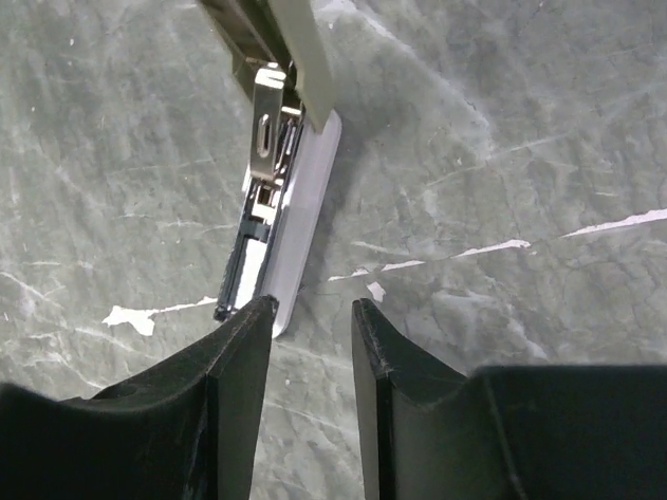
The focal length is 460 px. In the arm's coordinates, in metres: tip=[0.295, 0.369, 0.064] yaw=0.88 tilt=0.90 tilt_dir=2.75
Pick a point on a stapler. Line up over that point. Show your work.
Stapler: pixel (265, 29)
Going straight down, the gripper lands at: (357, 292)
Error right in the image ≈ -0.004 m
Error up in the image ≈ 0.080 m
Image right, in the arm's axes = (cos(yaw), sin(yaw)) = (cos(0.88), sin(0.88)) = (0.637, 0.771)
Image up, in the arm's axes = (-sin(yaw), cos(yaw)) = (-0.771, 0.637)
Move = error right · image right + error up · image up = -0.004 · (0.637, 0.771) + 0.080 · (-0.771, 0.637) = (-0.064, 0.048) m
Goal = tip + move = (0.295, 0.369) + (-0.064, 0.048) = (0.231, 0.417) m
Length of the move = √((-0.064)² + 0.048²) = 0.080 m
Already lined up (within 0.02 m)? 0.080 ≥ 0.02, so no
